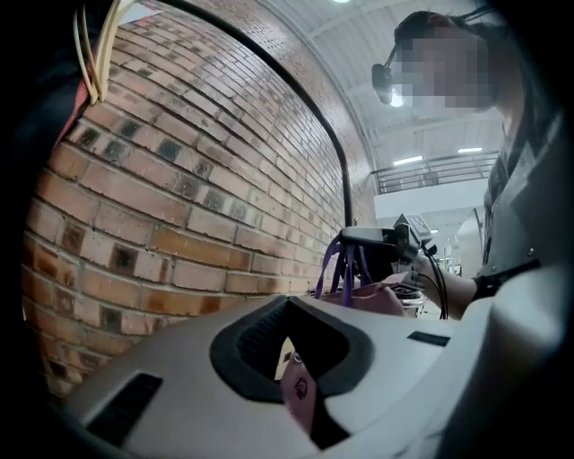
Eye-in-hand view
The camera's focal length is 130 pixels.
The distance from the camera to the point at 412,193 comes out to 2.79 m.
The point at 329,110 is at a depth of 1.25 m.
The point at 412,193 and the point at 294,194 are 4.02 m apart.
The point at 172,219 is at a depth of 0.25 m.
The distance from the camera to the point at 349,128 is 1.99 m.
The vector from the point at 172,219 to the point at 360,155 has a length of 3.07 m.
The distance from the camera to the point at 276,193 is 0.49 m.
